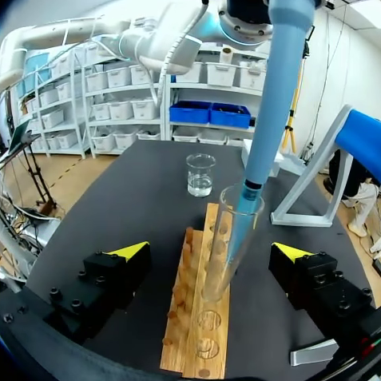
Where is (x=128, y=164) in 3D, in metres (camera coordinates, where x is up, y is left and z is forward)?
(0.080, 0.202, 0.513)

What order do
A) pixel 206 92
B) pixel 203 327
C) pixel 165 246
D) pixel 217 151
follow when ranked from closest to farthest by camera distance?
1. pixel 203 327
2. pixel 165 246
3. pixel 217 151
4. pixel 206 92

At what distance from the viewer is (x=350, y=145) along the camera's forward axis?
0.487 ft

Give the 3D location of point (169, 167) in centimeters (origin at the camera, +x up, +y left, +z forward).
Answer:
(6.9, 6.3, 50.3)

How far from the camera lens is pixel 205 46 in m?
1.190

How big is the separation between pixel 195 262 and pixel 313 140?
8.717 ft

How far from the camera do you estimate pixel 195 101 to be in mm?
2006

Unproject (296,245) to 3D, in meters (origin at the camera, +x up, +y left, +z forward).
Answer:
(-0.111, -0.204, 0.270)

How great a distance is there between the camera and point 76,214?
335mm

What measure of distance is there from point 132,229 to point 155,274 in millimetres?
107

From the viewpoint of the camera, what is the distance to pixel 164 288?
0.223 m

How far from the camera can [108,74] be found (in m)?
1.482

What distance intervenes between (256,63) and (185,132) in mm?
1199

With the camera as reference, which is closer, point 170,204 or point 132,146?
point 170,204

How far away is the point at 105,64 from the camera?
1.715 m

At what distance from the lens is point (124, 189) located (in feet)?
1.354

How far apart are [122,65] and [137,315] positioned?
104.12 inches

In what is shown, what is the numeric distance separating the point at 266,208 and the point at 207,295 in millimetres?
284

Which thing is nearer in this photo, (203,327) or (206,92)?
(203,327)

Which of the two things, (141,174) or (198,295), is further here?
(141,174)

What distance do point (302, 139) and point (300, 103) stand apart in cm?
54.4

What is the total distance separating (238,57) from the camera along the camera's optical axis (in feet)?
4.421

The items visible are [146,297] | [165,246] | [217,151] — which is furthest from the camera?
[217,151]
